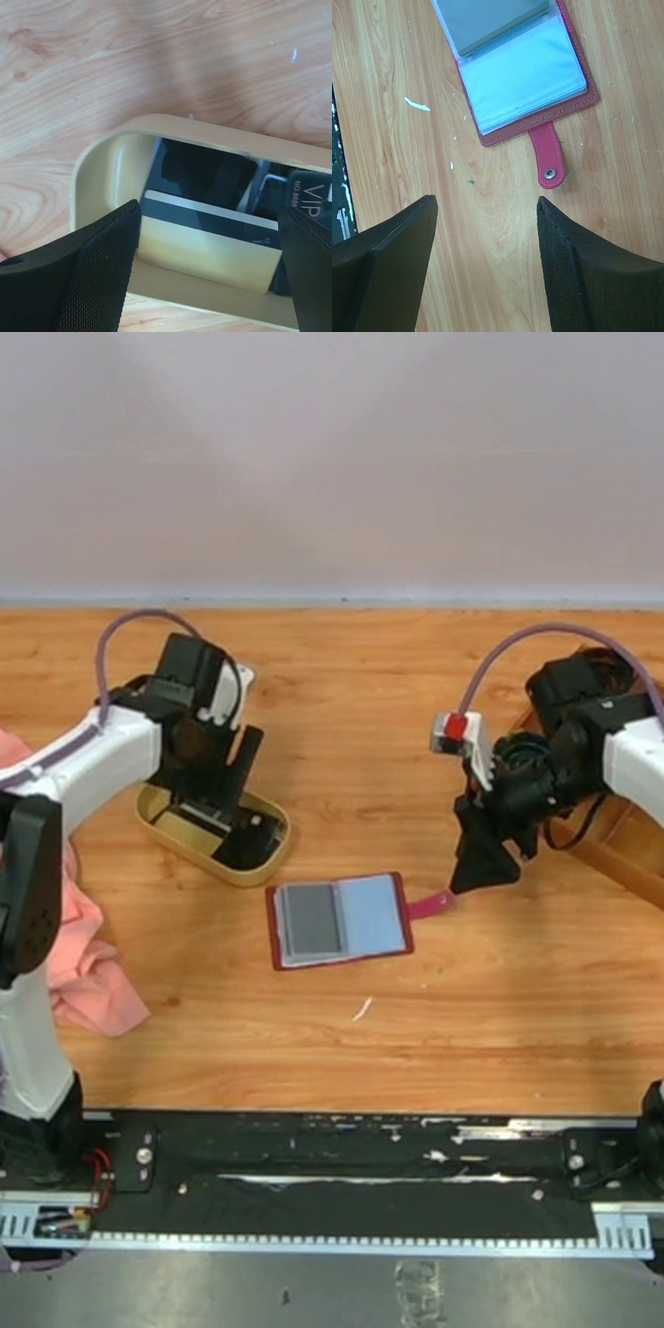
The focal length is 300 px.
depth reading for the oval tan dish at 93,170 (cm)	17.0
the surface at 165,224 depth from viewpoint (cm)	18.4
the surface at 313,267 observed depth (cm)	9.1
the surface at 121,172 distance to camera (cm)	19.7
greater camera distance (the surface at 45,136, the surface at 227,183)	surface at 45,136
lens-to-surface at 268,45 distance (cm)	14.9
